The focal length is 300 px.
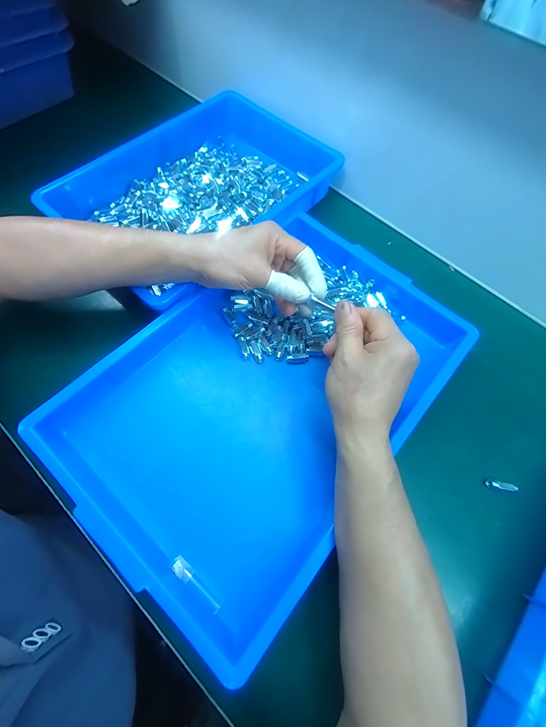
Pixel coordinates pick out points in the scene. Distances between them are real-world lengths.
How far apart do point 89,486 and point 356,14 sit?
62.3 centimetres

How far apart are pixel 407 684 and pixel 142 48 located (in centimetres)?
90.9

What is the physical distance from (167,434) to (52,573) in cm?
15.8

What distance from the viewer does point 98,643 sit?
24.4cm

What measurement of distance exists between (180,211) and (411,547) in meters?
0.459

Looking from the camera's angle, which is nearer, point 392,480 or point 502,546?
point 392,480

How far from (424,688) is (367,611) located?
4.7 centimetres

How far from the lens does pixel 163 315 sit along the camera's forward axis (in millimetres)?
336

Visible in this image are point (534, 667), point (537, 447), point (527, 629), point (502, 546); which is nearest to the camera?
point (534, 667)

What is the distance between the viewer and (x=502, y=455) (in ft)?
1.131

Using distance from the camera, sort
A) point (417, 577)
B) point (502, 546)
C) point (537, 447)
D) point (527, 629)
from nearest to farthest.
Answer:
point (417, 577) < point (527, 629) < point (502, 546) < point (537, 447)

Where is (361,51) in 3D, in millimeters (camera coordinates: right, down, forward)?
(117, -417, 400)

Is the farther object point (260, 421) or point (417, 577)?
point (260, 421)

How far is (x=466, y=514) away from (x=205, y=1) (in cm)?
80.5

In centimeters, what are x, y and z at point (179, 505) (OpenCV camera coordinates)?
(-9.7, 14.5, 30.2)

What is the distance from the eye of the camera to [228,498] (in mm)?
304

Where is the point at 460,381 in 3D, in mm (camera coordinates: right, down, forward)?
(235, 22, 380)

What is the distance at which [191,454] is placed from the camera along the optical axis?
0.323 m

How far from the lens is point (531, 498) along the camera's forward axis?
32.9 centimetres

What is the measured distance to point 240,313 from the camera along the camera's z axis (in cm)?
38.8

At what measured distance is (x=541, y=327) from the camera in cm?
42.6

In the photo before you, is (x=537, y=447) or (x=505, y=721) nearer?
(x=505, y=721)

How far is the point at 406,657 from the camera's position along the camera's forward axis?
0.663ft
